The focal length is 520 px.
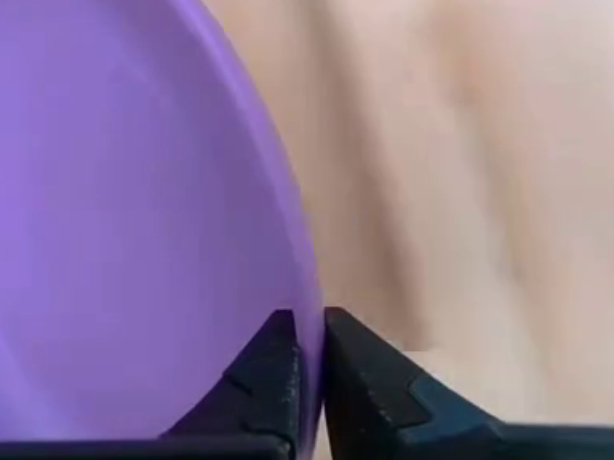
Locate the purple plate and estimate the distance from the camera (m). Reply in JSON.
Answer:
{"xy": [59, 195], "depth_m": 0.147}

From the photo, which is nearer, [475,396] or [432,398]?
[432,398]

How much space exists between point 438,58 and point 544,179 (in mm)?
50

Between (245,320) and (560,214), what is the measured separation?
102 mm

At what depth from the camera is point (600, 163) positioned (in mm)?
153

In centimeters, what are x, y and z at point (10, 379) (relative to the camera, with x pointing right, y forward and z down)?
(-10.4, 17.0, 5.2)

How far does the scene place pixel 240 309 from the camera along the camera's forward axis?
12.2 centimetres

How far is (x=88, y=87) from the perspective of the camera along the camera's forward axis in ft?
0.43

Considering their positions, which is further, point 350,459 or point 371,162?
point 371,162

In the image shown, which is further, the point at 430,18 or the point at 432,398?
the point at 430,18

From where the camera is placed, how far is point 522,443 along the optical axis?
3.7 centimetres

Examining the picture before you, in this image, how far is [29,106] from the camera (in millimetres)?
142

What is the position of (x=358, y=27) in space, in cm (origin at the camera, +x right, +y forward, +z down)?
(1.8, 18.5, -7.1)

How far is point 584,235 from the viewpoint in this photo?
16.0cm

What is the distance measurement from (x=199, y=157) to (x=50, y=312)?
0.08 meters

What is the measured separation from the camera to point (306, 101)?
0.20 metres

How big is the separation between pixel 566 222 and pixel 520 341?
43mm

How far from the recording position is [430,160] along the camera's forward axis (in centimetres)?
18.1
